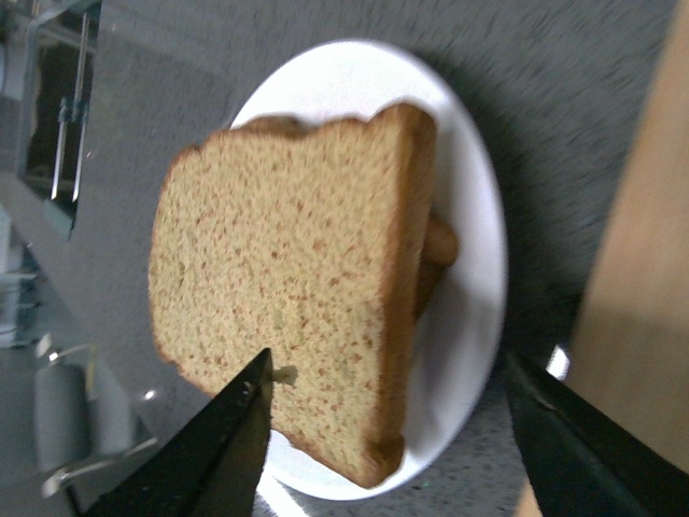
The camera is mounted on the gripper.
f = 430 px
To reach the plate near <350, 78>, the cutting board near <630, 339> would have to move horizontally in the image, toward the left.
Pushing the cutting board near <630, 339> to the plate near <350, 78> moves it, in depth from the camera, farther
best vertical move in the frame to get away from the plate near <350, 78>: down
